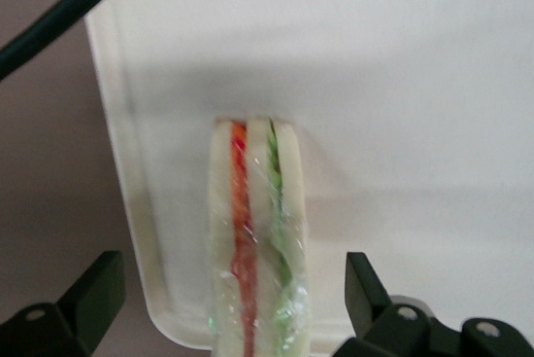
(1) Robot: what's my move to the sandwich in my own frame, on all axes?
Solution: Right by 0.008 metres / up by 0.008 metres / forward by 0.020 metres.
(2) The tray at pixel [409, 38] — how much sideways and how much up or down to line up?
Solution: Right by 0.087 metres / up by 0.096 metres.
(3) What's the distance from my viewpoint to the tray?
Solution: 0.196 metres.
